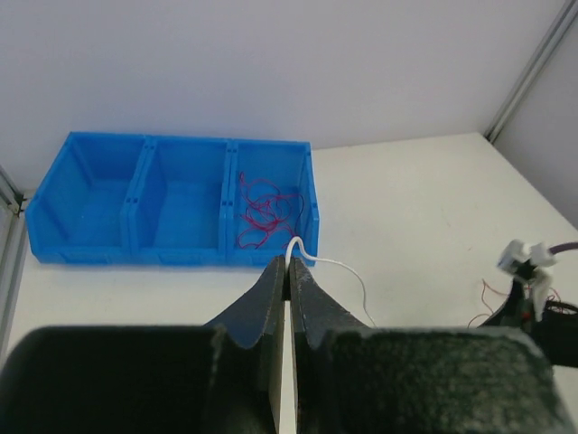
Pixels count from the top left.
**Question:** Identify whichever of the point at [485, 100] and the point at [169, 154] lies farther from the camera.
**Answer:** point at [485, 100]

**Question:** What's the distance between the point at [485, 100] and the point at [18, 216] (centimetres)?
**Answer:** 110.6

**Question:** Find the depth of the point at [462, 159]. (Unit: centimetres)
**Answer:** 89.9

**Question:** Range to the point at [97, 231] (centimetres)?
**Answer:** 65.0

